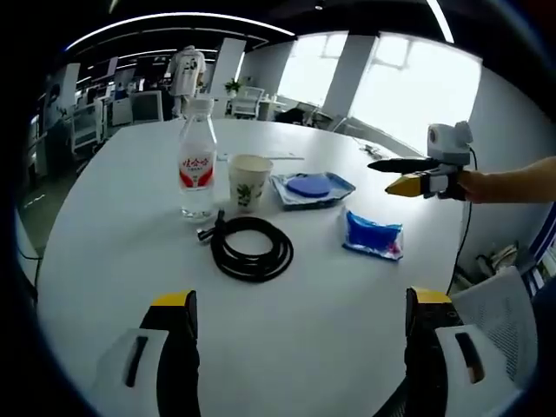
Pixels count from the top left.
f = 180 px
Would it be wrong to deny that the white paper cup is to the right of the blue tissue pack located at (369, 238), from the camera's perspective?
no
To decrease the gap between the white paper cup and the blue tissue pack by moving only the white paper cup, do I sweep it left or right in the image?
right
If the camera's far clipping plane were pulled steadily inward, which of the white paper cup or the blue disc would get clipped first?
the blue disc
